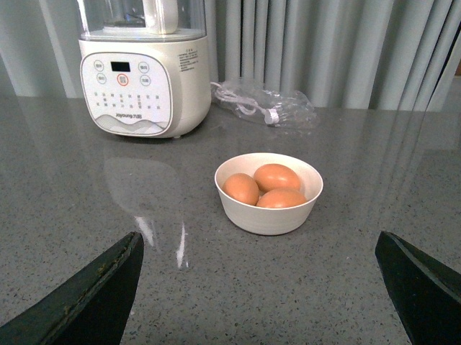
gripper tip distance to the white bowl at 270,215 (centimetres) = 17.7
